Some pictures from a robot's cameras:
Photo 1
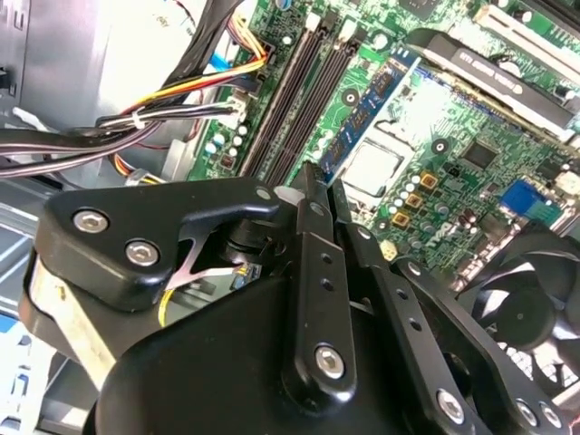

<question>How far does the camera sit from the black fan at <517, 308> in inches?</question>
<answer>approx. 8.3 in</answer>
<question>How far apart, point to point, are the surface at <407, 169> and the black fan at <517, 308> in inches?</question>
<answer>approx. 4.6 in</answer>
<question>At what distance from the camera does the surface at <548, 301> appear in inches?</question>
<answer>approx. 7.8 in</answer>
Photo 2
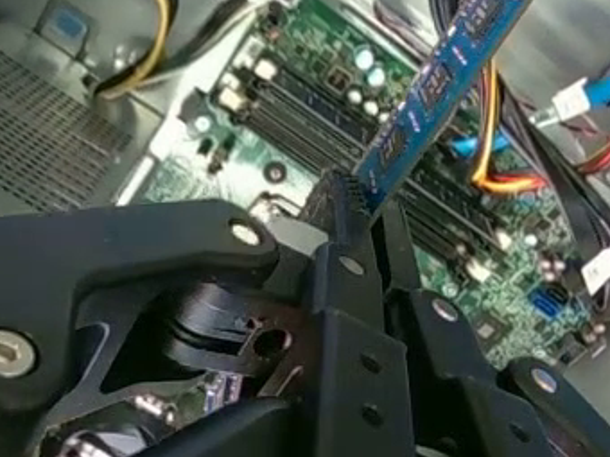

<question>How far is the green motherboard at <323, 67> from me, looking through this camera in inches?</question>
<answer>approx. 13.2 in</answer>
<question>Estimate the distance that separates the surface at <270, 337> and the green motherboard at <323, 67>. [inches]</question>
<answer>approx. 9.4 in</answer>
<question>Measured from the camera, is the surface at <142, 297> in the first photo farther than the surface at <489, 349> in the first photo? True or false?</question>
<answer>false</answer>
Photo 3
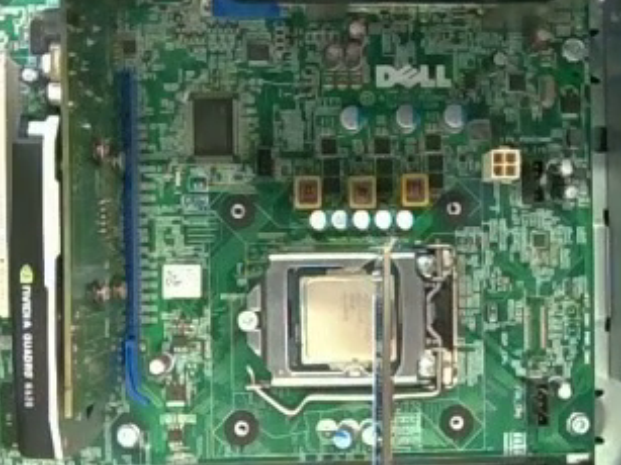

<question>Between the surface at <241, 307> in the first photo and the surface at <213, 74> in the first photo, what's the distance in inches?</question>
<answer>approx. 6.2 in</answer>
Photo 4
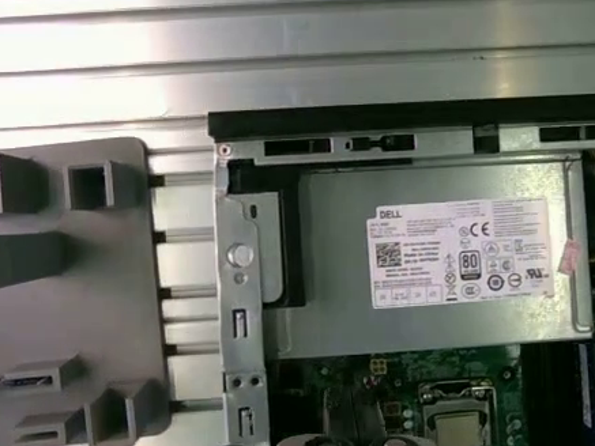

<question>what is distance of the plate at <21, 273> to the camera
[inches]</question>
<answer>approx. 12.9 in</answer>
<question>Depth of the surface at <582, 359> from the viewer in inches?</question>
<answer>approx. 13.7 in</answer>
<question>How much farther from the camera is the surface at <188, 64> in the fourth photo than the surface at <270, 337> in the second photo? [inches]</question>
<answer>10.5 in</answer>
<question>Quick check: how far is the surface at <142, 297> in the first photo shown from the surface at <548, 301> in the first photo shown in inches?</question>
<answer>approx. 8.5 in</answer>
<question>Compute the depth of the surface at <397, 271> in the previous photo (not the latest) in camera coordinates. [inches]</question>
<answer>approx. 10.8 in</answer>
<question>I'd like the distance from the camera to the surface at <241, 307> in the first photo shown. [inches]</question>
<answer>approx. 3.1 in</answer>
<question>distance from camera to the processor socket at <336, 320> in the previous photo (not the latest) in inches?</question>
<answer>approx. 10.7 in</answer>
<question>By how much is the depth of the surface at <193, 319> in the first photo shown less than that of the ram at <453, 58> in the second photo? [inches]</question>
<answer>3.2 in</answer>
